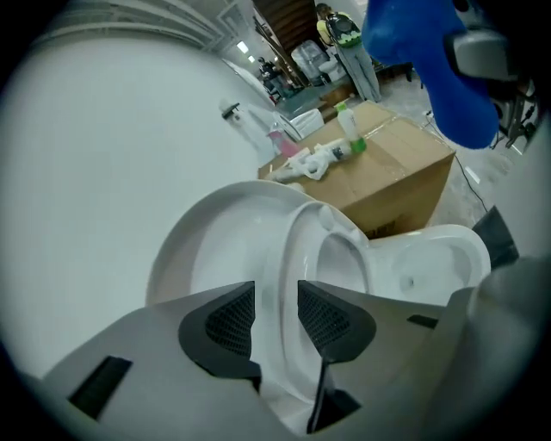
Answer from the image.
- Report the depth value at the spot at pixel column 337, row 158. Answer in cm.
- 48.0 centimeters
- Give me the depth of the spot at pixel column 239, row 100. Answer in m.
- 1.244 meters
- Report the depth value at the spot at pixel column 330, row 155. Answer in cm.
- 47.9 centimeters
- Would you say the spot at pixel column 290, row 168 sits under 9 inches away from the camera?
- No
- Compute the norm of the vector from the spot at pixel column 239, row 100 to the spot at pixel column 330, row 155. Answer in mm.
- 1580 millimeters
